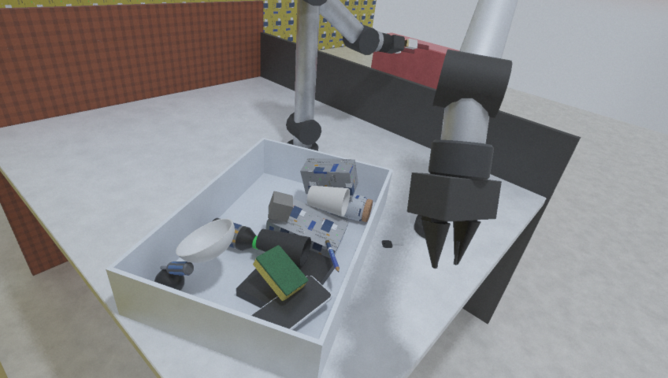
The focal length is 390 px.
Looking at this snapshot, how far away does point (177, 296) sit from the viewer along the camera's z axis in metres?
0.644

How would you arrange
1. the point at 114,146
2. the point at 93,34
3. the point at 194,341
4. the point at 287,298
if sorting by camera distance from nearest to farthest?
the point at 194,341 < the point at 287,298 < the point at 114,146 < the point at 93,34

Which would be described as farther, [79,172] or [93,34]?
[93,34]

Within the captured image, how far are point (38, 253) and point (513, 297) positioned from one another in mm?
2033

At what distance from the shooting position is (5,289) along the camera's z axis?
1509 mm

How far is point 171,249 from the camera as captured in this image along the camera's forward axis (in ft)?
2.731

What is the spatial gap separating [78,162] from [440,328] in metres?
1.114

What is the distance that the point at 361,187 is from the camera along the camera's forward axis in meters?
1.131

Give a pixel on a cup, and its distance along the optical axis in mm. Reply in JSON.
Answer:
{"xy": [286, 243], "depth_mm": 830}

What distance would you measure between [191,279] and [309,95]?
0.662 meters

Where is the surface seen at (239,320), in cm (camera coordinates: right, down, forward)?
(-15.2, 21.3, 62.4)

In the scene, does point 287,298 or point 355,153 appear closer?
point 287,298

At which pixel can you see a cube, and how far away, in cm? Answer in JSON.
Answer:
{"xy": [280, 206], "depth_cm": 87.3}

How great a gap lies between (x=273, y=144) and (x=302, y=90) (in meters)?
0.198

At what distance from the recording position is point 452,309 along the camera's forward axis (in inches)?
32.83

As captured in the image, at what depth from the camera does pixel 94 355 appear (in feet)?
4.340

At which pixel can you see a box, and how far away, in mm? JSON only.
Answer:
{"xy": [312, 227], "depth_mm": 919}

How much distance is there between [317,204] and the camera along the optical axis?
0.941 meters

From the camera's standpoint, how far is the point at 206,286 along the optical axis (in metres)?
0.812

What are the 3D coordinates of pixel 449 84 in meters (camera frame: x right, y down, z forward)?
(0.131, -0.118, 0.438)

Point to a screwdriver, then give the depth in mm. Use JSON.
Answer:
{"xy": [179, 268], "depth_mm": 720}
